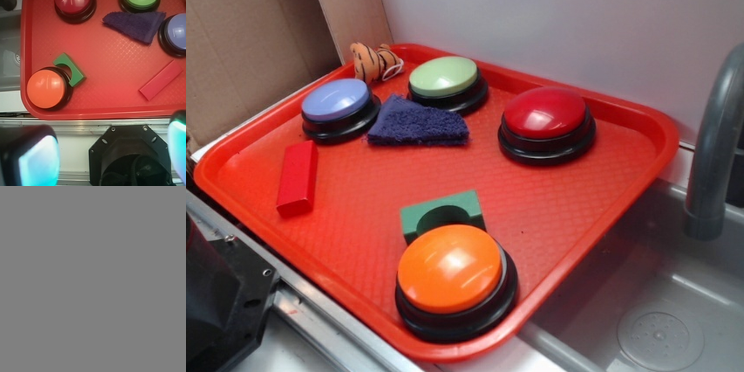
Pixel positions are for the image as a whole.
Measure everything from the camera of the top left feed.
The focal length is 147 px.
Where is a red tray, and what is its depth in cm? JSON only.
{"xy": [113, 106], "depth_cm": 29.8}
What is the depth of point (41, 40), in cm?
30.7
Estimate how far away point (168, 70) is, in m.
0.294
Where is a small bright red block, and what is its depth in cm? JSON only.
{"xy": [160, 80], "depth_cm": 29.4}
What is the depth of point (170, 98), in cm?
30.0
